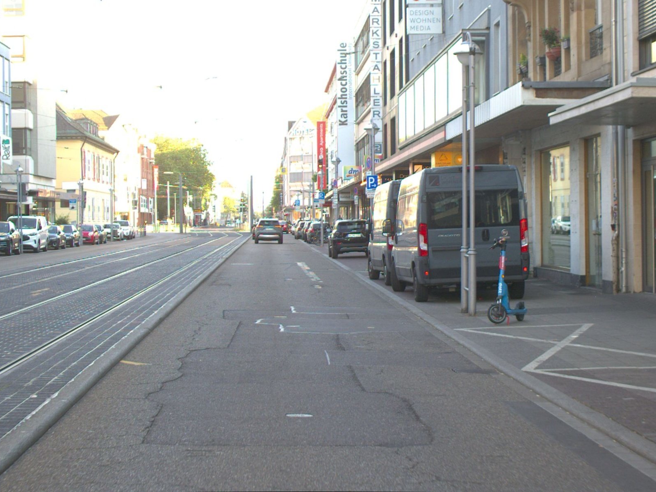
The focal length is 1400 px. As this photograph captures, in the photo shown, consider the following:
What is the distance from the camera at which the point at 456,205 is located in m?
25.4

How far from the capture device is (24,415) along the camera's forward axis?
34.1ft

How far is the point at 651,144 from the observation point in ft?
84.0

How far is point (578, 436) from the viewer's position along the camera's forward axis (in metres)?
10.3

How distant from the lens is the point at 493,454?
9.44m

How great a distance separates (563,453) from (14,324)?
11536mm

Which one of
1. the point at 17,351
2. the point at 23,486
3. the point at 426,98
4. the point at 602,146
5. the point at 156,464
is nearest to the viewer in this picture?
the point at 23,486

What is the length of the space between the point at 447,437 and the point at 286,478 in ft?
6.78

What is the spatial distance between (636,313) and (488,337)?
4.38m

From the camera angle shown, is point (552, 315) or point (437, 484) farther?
point (552, 315)

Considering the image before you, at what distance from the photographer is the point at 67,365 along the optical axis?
13858 millimetres

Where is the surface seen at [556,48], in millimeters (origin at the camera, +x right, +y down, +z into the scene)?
(5558, -4784, 34276)

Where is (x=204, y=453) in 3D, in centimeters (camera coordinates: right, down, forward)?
(-80, 134, 913)

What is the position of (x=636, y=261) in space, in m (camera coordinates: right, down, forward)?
(5.67, 0.29, 25.98)

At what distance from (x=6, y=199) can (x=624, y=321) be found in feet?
206

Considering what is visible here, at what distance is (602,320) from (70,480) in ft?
44.5

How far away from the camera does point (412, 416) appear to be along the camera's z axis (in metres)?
11.2

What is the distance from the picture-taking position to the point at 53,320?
20.2 metres

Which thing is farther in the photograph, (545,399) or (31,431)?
(545,399)

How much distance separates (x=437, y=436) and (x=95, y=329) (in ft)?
30.7

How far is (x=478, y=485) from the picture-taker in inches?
325

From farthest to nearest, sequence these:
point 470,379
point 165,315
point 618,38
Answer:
point 618,38, point 165,315, point 470,379

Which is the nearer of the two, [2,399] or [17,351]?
[2,399]
